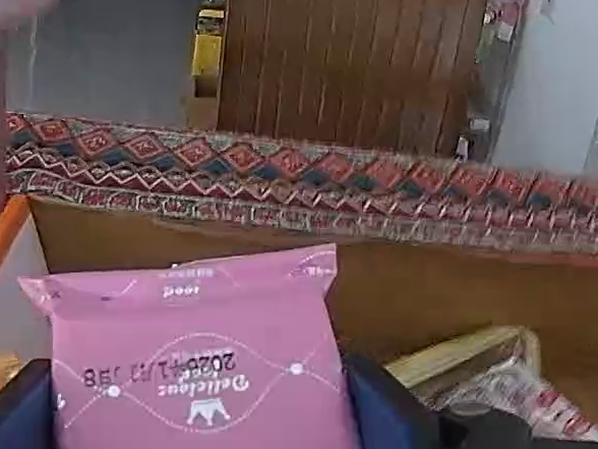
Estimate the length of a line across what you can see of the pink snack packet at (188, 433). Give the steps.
Actual span ~ 5.3 cm
Opposite edges: (55, 438), (354, 427)
Span in pixels = sqrt((354 - 55)**2 + (438 - 427)**2) = 299 px
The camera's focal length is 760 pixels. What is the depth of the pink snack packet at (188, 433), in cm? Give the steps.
Distance = focal length * actual span / span in pixels = 760 * 5.3 / 299 = 13.5 cm
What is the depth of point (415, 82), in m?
1.108
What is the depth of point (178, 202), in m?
0.491
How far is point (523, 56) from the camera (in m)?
1.871
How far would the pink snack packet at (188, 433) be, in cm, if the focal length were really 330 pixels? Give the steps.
Distance = focal length * actual span / span in pixels = 330 * 5.3 / 299 = 5.8 cm
